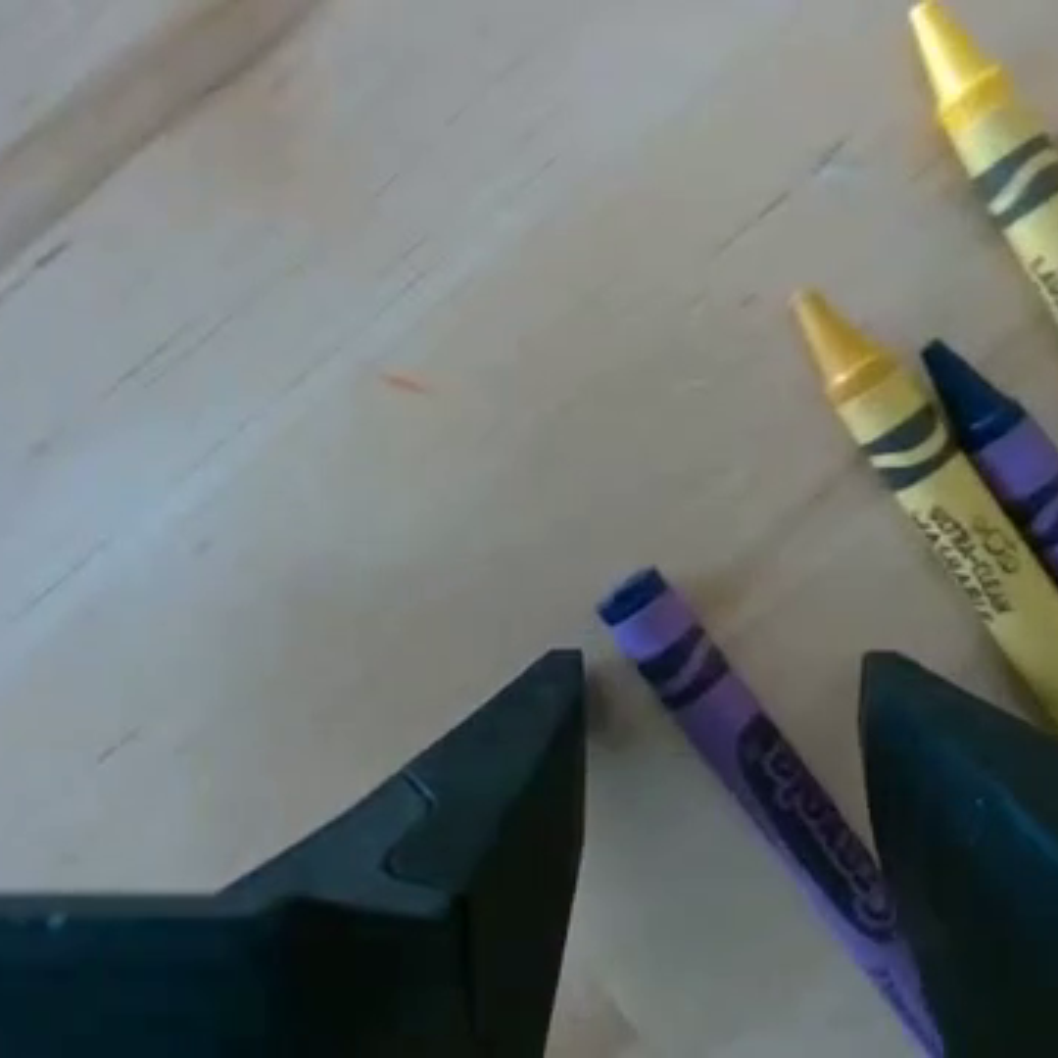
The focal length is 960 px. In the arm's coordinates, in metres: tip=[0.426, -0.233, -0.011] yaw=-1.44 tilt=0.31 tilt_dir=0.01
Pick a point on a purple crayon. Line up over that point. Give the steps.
Purple crayon: pixel (659, 636)
Going straight down, the gripper lands at: (731, 702)
Error right in the picture ≈ -0.009 m
Error up in the picture ≈ 0.009 m
Picture right, in the arm's axes = (cos(yaw), sin(yaw)) = (cos(-1.44), sin(-1.44)) = (0.130, -0.991)
Picture up, in the arm's axes = (-sin(yaw), cos(yaw)) = (0.991, 0.130)
Move = error right * picture right + error up * picture up = -0.009 * (0.130, -0.991) + 0.009 * (0.991, 0.130) = (0.008, 0.010) m
Goal = tip + move = (0.426, -0.233) + (0.008, 0.010) = (0.434, -0.223) m
Distance to move = sqrt(0.008^2 + 0.010^2) = 0.013 m
Lined up before moving (within 0.02 m)? 0.013 < 0.02, so yes
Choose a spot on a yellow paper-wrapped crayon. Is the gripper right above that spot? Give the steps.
Yellow paper-wrapped crayon: pixel (883, 407)
Going straight down, the gripper lands at: (731, 702)
Error right in the picture ≈ 0.015 m
Error up in the picture ≈ 0.033 m
Picture right, in the arm's axes = (cos(yaw), sin(yaw)) = (cos(-1.44), sin(-1.44)) = (0.130, -0.991)
Picture up, in the arm's axes = (-sin(yaw), cos(yaw)) = (0.991, 0.130)
Move = error right * picture right + error up * picture up = 0.015 * (0.130, -0.991) + 0.033 * (0.991, 0.130) = (0.035, -0.011) m
Goal = tip + move = (0.426, -0.233) + (0.035, -0.011) = (0.461, -0.244) m
Distance to move = sqrt(0.035^2 + (-0.011)^2) = 0.037 m
Lined up (within 0.02 m)? 0.037 >= 0.02, so no
